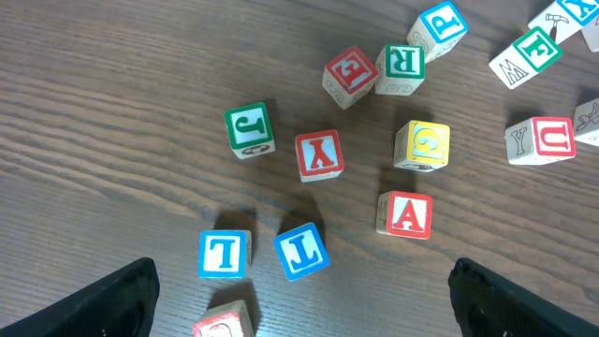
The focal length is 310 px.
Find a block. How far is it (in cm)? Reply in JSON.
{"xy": [302, 254], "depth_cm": 20.1}
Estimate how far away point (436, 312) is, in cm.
22.6
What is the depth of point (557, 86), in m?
0.260
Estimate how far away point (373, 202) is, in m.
0.239
